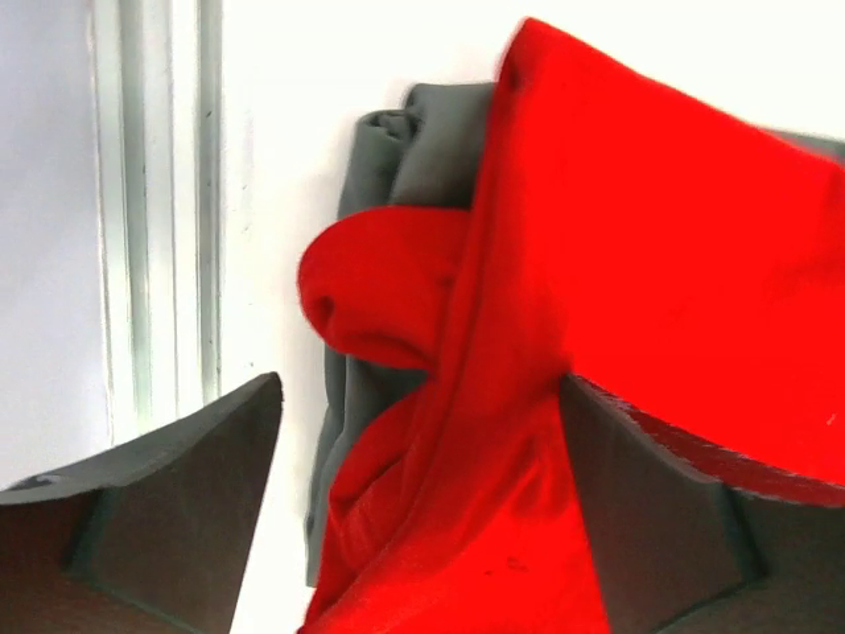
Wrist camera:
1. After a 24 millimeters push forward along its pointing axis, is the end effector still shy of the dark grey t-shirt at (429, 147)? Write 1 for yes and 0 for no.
1
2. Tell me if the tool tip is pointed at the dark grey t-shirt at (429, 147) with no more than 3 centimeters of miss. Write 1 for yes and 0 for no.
0
